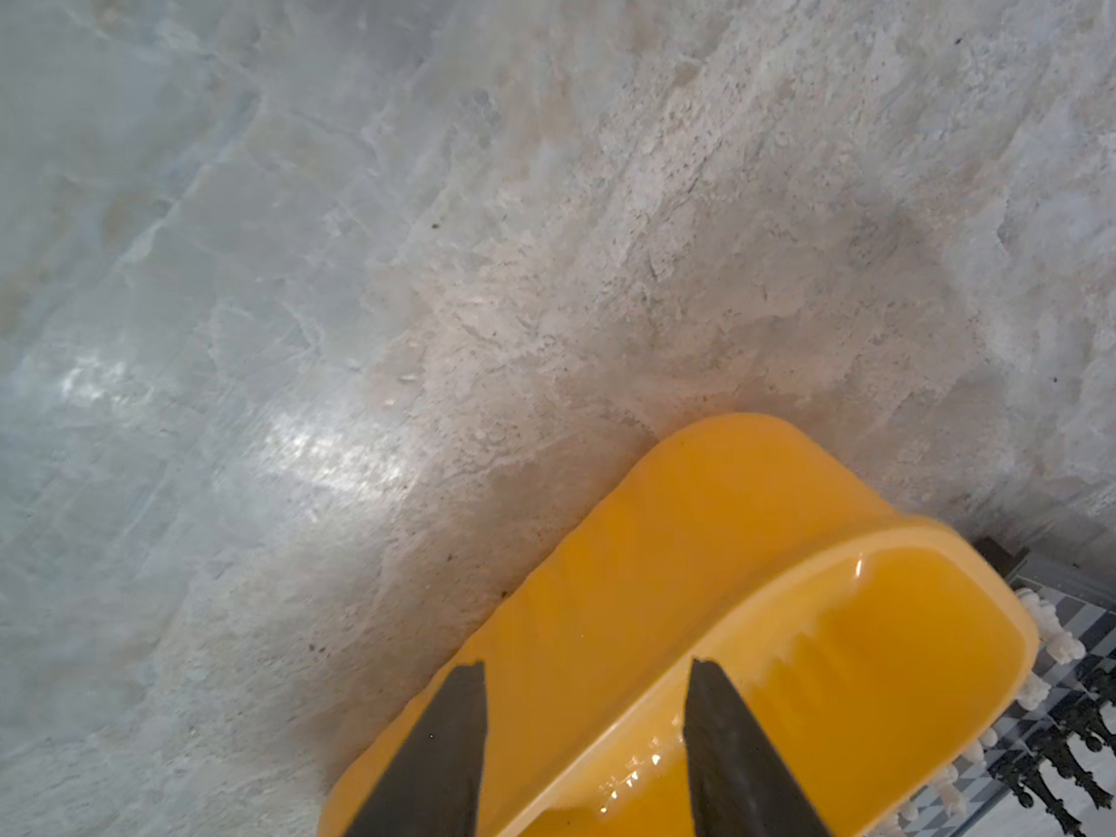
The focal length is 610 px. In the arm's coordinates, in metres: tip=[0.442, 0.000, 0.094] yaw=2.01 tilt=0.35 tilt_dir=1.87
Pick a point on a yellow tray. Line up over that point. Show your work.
Yellow tray: at (741, 558)
Spot straight below the gripper: (473, 396)
Offset right in the image: about 0.051 m
Offset up in the image: about -0.021 m
Image right, in the arm's axes = (cos(yaw), sin(yaw)) = (cos(2.01), sin(2.01)) = (-0.425, 0.905)
Image up, in the arm's axes = (-sin(yaw), cos(yaw)) = (-0.905, -0.425)
Move = offset right * image right + offset up * image up = 0.051 * (-0.425, 0.905) + (-0.021) * (-0.905, -0.425) = (-0.003, 0.055) m
New position = tip + move = (0.442, 0.000) + (-0.003, 0.055) = (0.439, 0.055) m
Distance to move = sqrt((-0.003)^2 + 0.055^2) = 0.055 m
Lined up before the move (within 0.02 m)? 0.055 >= 0.02, so no
